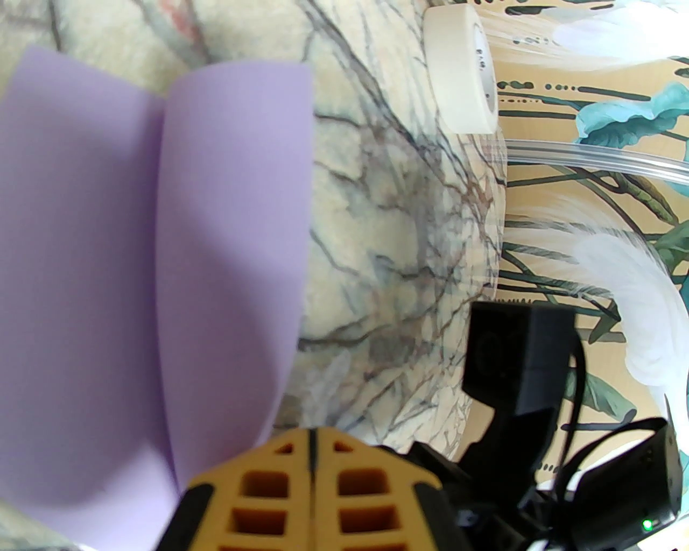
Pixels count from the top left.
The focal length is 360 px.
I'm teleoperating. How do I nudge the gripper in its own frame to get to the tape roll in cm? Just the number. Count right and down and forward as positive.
[11.6, -12.2, 18.3]

